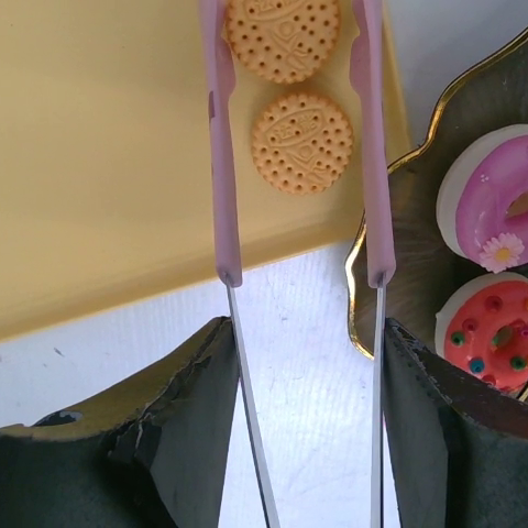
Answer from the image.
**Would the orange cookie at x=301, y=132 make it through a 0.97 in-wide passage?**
no

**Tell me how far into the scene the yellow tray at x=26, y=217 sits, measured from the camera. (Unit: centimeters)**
24

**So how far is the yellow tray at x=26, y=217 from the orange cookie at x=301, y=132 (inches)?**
6

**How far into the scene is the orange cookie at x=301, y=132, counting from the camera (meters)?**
0.22

